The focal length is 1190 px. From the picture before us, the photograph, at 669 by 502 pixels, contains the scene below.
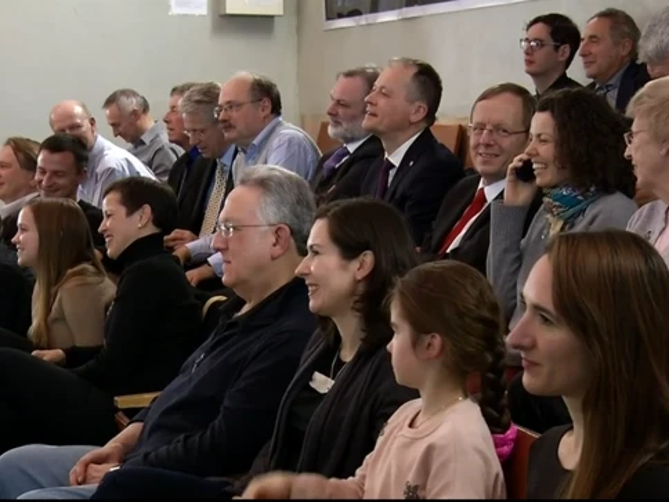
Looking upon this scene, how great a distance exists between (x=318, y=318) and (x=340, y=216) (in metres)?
0.26

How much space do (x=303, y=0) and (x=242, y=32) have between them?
1.56ft

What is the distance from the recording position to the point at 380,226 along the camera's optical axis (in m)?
2.54

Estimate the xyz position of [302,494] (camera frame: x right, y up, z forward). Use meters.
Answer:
(-0.03, -0.26, 1.28)

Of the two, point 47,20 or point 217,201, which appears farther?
point 47,20

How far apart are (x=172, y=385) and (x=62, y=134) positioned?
2.68 meters

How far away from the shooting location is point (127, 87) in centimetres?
791

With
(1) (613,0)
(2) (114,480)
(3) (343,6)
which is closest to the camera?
(2) (114,480)

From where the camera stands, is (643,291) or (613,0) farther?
(613,0)

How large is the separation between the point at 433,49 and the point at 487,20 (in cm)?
55

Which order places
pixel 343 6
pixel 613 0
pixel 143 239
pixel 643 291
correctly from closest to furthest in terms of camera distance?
pixel 643 291, pixel 143 239, pixel 613 0, pixel 343 6

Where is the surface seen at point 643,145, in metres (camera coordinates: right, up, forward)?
(0.75, 0.26, 2.90)

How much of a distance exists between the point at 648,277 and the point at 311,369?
42.7 inches

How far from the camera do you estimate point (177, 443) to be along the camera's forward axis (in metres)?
2.87

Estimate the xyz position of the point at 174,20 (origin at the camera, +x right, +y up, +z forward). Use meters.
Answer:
(-1.06, 1.53, 7.93)

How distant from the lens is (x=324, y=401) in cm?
245

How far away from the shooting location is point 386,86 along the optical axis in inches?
177

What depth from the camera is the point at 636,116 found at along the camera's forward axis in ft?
9.72

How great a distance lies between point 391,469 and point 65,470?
1418 millimetres

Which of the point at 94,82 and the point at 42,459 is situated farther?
the point at 94,82

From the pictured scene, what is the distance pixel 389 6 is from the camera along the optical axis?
21.0 feet

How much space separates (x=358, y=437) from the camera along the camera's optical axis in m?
2.31

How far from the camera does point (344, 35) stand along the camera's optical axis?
7.11m
